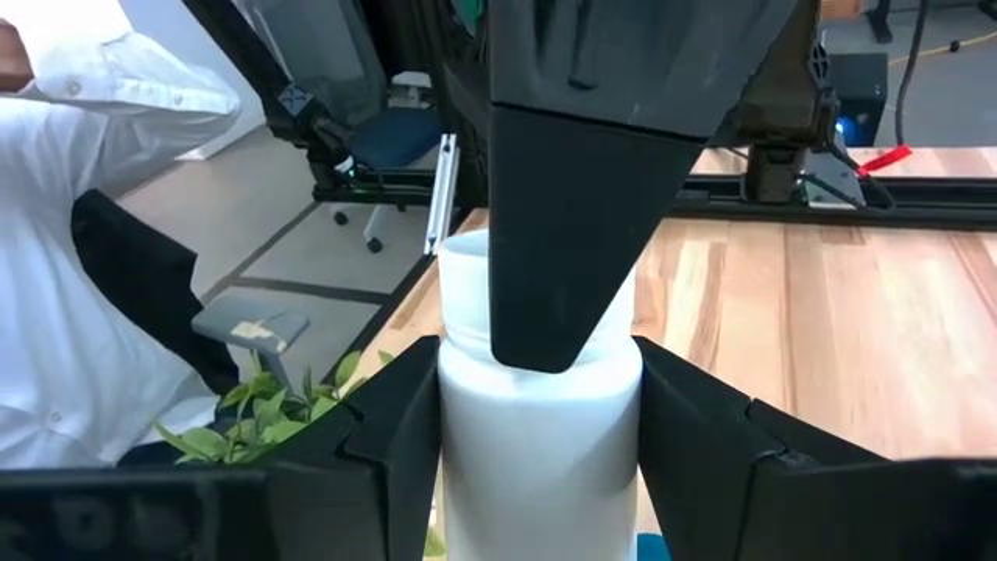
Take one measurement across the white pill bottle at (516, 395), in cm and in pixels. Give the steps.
True size: about 3.3 cm
Opposite edges: (441, 395), (637, 395)
Size in the image = 637 - 441 = 196 px
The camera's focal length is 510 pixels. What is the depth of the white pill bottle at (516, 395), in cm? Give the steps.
Distance from the camera = focal length * true size / size in the image = 510 * 3.3 / 196 = 8.6 cm
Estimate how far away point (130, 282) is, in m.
0.914
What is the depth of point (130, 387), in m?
0.794
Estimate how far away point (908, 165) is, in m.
0.567
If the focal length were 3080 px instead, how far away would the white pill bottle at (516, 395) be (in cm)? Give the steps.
Distance from the camera = focal length * true size / size in the image = 3080 * 3.3 / 196 = 51.9 cm
